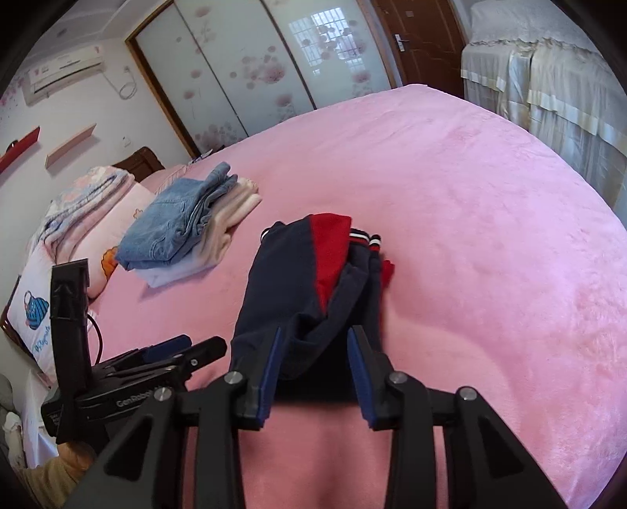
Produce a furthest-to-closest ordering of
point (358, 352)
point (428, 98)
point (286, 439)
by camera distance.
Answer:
point (428, 98), point (286, 439), point (358, 352)

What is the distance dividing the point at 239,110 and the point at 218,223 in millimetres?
1996

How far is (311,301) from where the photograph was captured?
19.3 centimetres

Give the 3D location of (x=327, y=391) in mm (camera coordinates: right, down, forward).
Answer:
(11, 106, 191)

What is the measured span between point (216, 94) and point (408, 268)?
2365 millimetres

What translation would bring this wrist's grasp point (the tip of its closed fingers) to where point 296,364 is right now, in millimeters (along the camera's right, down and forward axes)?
(-14, 32, 35)

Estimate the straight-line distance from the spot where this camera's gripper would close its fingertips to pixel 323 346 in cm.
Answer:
4.6

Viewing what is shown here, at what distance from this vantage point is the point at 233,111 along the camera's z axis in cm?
179.3

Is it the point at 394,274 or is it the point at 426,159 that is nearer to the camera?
the point at 394,274

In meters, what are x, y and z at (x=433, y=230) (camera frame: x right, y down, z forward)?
(0.149, -0.050, 0.274)

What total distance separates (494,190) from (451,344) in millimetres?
249

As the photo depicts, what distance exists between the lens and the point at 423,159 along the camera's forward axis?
0.392 m

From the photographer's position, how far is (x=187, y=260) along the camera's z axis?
405 millimetres

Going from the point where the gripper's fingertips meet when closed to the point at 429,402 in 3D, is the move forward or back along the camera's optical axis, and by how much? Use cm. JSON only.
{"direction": "back", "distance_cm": 6.8}

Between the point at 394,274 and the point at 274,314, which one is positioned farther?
the point at 394,274

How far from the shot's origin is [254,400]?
68 mm

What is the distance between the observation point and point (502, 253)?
208mm

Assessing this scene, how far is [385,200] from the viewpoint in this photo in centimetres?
35.2

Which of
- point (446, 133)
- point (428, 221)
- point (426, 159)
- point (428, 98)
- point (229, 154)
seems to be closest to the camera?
point (428, 221)

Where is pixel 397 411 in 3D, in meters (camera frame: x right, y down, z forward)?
(0.026, 0.045, 0.064)

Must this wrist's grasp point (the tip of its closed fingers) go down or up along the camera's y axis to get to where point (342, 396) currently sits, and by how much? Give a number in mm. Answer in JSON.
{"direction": "down", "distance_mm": 74}

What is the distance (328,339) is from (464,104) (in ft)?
2.842

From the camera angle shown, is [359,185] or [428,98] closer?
[359,185]

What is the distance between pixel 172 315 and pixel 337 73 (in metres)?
2.069

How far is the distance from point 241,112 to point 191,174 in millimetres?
971

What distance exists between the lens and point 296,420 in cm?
18.7

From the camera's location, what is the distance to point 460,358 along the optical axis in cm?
17.1
